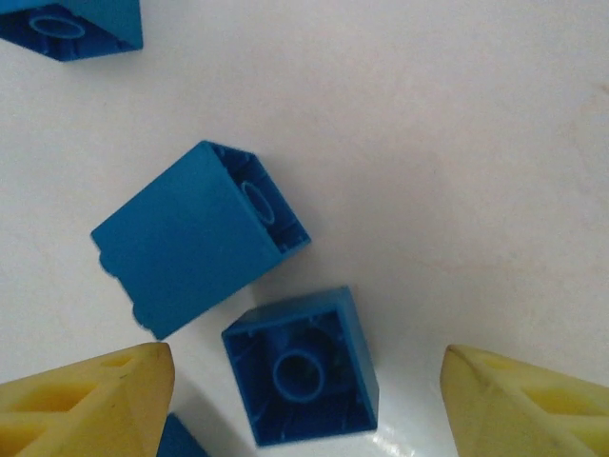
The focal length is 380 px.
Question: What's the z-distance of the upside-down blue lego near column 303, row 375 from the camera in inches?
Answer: 4 inches

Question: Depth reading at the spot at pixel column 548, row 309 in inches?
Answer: 4 inches

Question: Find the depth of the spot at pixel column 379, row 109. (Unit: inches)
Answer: 4 inches

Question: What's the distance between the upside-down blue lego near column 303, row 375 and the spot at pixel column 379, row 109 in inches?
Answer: 3 inches

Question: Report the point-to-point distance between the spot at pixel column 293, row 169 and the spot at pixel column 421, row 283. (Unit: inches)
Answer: 2 inches

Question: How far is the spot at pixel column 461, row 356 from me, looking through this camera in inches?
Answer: 3 inches

